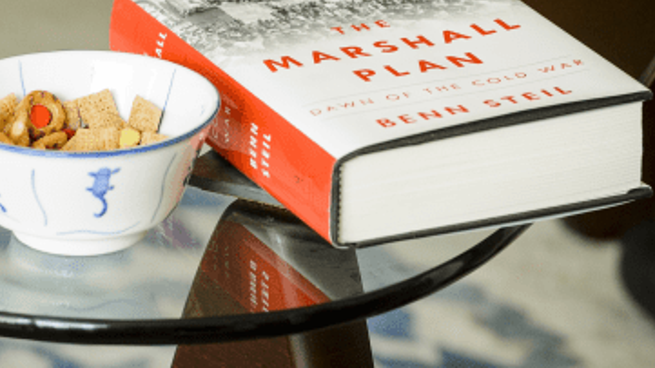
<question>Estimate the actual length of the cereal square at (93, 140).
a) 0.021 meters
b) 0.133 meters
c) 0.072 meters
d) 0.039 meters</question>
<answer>a</answer>
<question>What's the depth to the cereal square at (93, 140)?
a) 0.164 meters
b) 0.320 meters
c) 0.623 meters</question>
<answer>c</answer>
